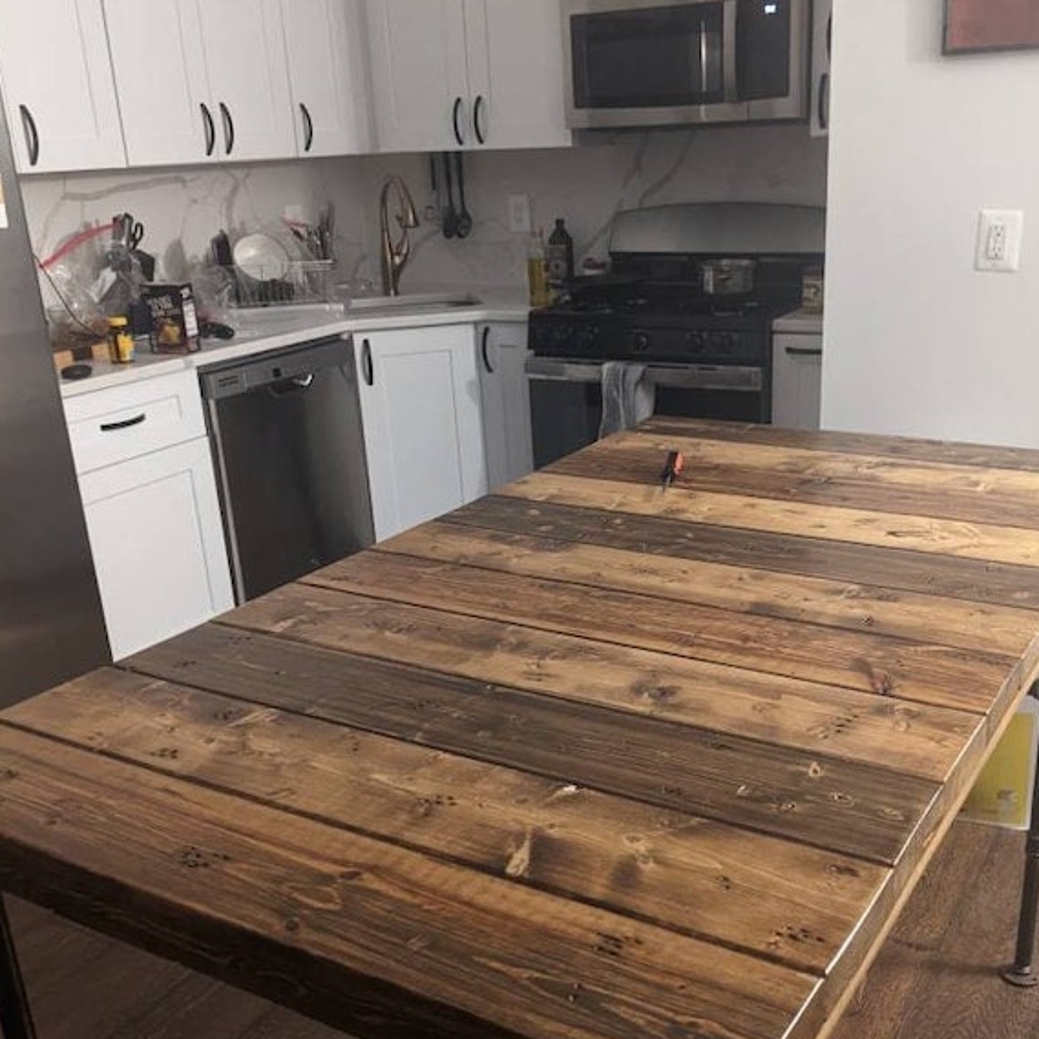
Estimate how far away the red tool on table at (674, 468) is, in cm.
198.2
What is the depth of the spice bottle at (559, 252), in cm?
426.2
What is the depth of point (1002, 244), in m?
2.67
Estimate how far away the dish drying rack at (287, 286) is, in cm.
413.1
